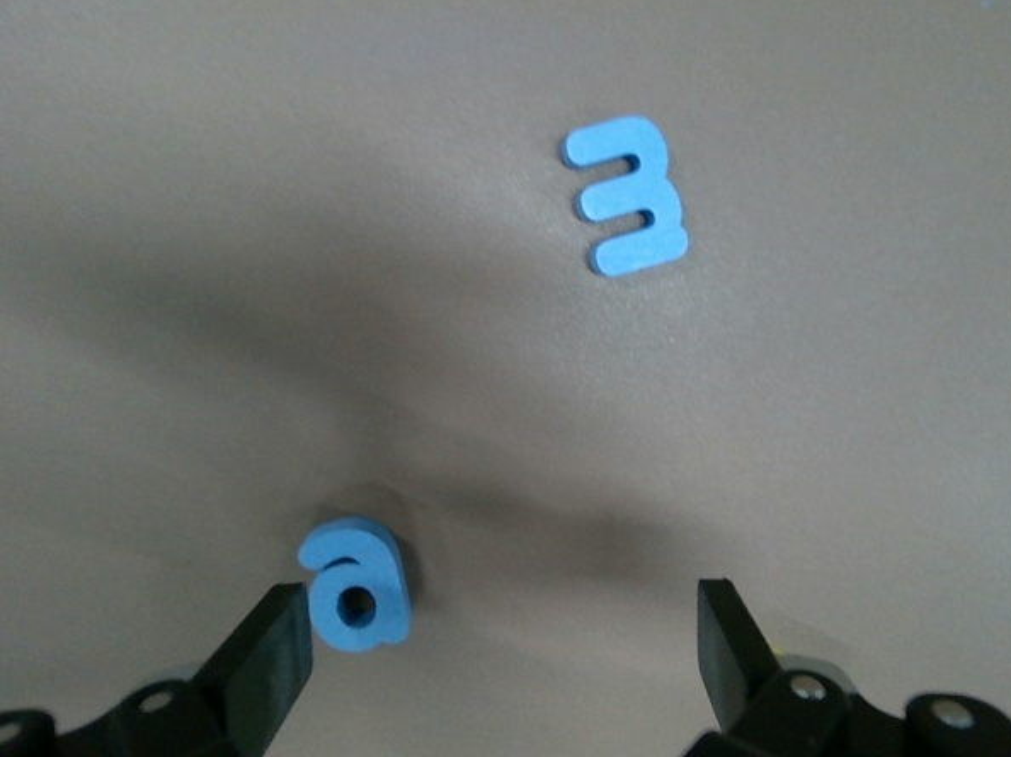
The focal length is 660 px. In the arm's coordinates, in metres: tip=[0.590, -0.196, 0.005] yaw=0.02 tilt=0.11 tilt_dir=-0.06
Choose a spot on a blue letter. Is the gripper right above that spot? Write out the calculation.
Blue letter: at (354, 584)
Spot straight below the gripper: (503, 573)
Error right in the image ~ -0.037 m
Error up in the image ~ 0.003 m
Image right, in the arm's axes = (cos(yaw), sin(yaw)) = (cos(0.02), sin(0.02)) = (1.000, 0.020)
Image up, in the arm's axes = (-sin(yaw), cos(yaw)) = (-0.020, 1.000)
Move = error right * image right + error up * image up = -0.037 * (1.000, 0.020) + 0.003 * (-0.020, 1.000) = (-0.037, 0.002) m
New position = tip + move = (0.590, -0.196) + (-0.037, 0.002) = (0.553, -0.194) m
Length of the move = sqrt((-0.037)**2 + 0.002**2) = 0.037 m
Lined up (within 0.02 m)? 0.037 >= 0.02, so no
